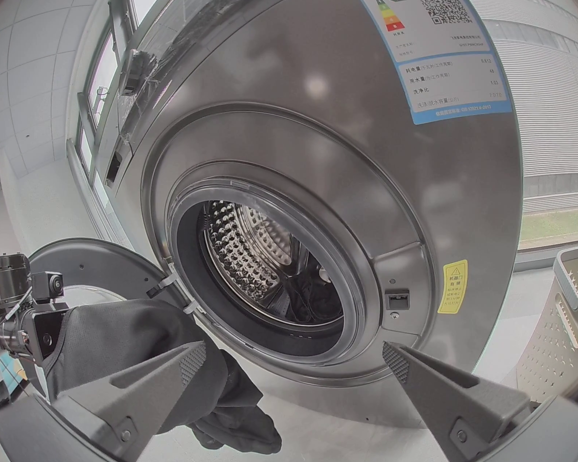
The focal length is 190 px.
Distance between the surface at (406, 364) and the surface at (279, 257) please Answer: about 20.9 inches
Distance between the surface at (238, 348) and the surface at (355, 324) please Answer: about 12.5 inches
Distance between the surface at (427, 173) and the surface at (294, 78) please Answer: about 4.0 inches
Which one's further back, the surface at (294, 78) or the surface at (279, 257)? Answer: the surface at (279, 257)
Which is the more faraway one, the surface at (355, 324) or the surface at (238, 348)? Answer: the surface at (238, 348)
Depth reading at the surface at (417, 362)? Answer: about 2.4 inches
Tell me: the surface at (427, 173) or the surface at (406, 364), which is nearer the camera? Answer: the surface at (406, 364)
